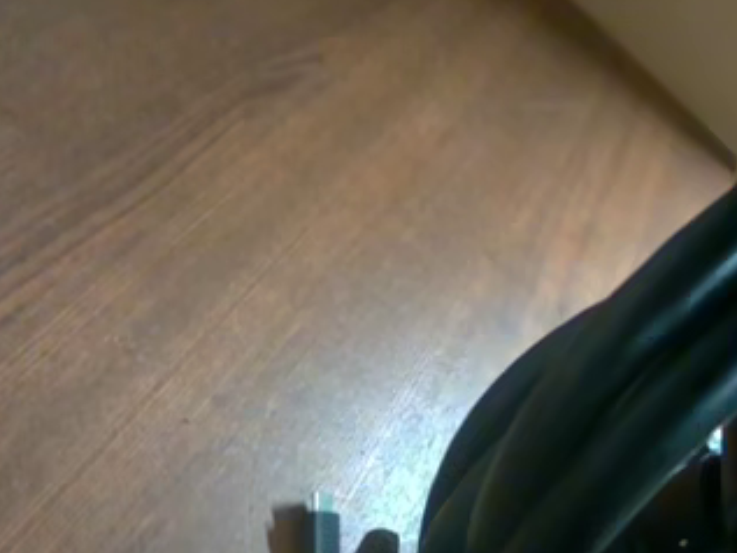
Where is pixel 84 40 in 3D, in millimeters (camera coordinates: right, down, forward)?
(-159, -134, 460)

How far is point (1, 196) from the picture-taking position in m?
0.385

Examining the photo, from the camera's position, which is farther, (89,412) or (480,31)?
(480,31)

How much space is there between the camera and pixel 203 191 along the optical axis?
1.451ft

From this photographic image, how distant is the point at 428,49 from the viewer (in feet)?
2.058

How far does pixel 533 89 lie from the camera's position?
674 mm

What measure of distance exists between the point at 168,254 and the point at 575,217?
1.103ft

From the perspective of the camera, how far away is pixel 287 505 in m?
0.366

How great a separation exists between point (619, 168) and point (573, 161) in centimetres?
6.2

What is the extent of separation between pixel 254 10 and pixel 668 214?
401 millimetres

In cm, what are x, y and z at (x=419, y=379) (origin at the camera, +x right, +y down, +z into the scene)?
(3.1, 6.1, 44.3)

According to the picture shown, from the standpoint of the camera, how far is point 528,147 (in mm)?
624

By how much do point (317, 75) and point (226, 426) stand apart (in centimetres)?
27.2

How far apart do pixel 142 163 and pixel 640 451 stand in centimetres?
40.1

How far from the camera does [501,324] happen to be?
1.638 feet

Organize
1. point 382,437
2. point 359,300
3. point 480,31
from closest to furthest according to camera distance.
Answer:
point 382,437
point 359,300
point 480,31

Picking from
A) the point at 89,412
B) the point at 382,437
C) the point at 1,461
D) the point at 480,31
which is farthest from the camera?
the point at 480,31

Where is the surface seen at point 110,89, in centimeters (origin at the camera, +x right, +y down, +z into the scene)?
(-14.2, -10.5, 45.0)

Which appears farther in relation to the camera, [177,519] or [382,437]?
[382,437]

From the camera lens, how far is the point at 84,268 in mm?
384

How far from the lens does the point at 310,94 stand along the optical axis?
1.733 feet

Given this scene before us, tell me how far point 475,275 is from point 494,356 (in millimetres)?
61

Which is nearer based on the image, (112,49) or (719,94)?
(112,49)
